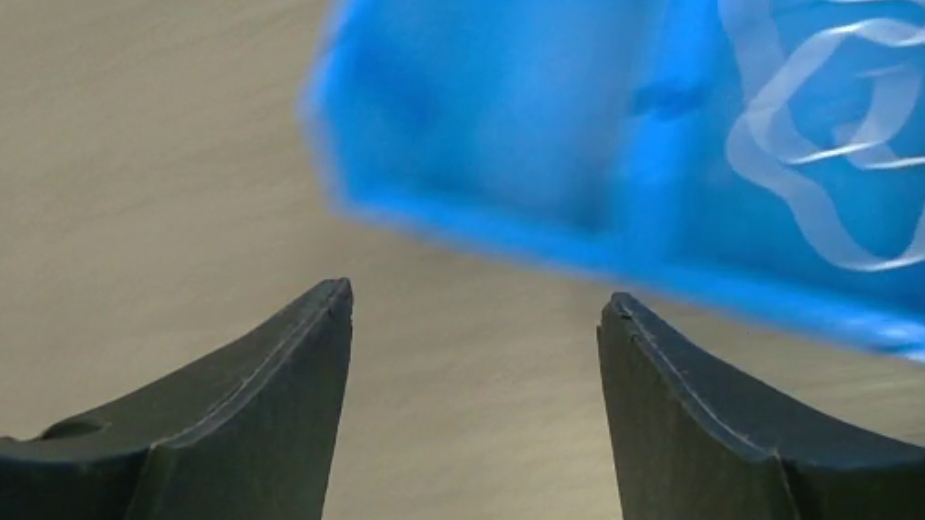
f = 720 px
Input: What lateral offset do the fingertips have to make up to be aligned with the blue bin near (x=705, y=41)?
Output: Right 88 millimeters
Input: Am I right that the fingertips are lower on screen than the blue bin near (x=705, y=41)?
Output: Yes
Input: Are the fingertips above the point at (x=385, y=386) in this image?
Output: Yes
